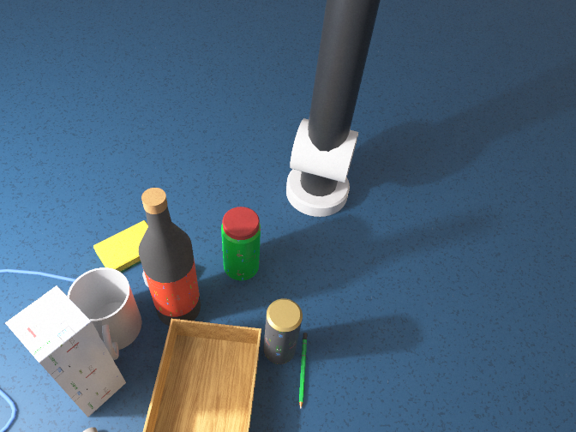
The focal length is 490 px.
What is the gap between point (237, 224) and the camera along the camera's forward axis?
0.788 m

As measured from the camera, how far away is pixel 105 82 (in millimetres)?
1203

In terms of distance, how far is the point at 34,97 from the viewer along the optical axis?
3.778 feet

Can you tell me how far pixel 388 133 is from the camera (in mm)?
1162

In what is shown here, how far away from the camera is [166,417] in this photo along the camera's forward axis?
28.85 inches

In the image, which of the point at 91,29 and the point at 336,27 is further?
the point at 91,29

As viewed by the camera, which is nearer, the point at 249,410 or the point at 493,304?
the point at 249,410

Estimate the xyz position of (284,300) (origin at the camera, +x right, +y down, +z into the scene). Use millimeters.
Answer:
(-6, 125, 721)

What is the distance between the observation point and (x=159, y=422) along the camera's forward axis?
728 mm

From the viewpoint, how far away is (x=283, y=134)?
113.4 cm

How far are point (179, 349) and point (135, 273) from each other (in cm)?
17.5

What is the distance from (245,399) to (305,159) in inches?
16.70

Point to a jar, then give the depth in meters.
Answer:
[241, 243], 0.789 meters

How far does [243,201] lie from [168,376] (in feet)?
1.248

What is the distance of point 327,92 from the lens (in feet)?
2.593

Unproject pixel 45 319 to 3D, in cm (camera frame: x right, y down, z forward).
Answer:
(-29.4, 12.5, 58.3)

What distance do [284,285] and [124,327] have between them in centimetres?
28.6

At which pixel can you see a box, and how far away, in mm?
(69, 349), 583 mm

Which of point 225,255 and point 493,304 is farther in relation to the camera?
point 493,304

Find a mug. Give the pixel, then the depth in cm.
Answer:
(103,301), 82.4 cm
